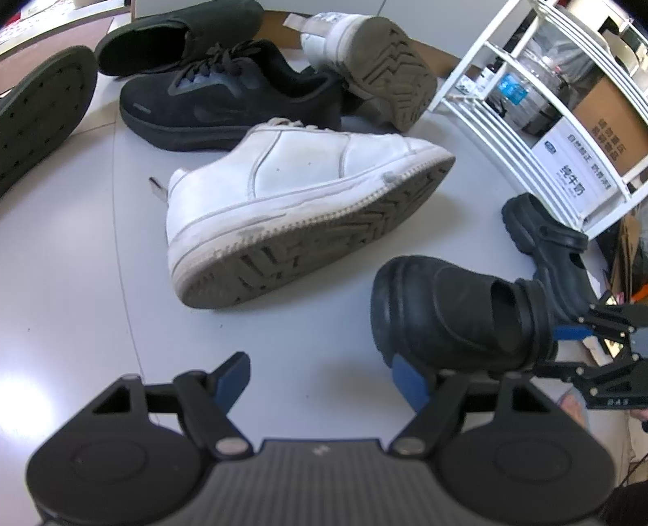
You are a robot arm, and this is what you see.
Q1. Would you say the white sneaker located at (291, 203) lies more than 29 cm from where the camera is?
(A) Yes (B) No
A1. B

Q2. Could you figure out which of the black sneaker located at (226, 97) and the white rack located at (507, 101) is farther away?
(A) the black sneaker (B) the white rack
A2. B

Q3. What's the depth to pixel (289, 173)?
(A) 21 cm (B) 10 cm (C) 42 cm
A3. A

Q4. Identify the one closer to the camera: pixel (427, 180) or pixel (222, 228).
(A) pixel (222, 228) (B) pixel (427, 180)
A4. A

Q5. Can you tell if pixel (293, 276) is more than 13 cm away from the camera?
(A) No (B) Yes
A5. B

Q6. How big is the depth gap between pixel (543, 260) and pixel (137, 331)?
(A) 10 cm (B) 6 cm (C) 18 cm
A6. C

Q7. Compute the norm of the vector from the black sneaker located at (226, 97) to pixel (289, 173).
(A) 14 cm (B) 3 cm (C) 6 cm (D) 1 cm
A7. A

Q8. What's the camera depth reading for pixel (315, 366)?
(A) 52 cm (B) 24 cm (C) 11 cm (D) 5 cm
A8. B

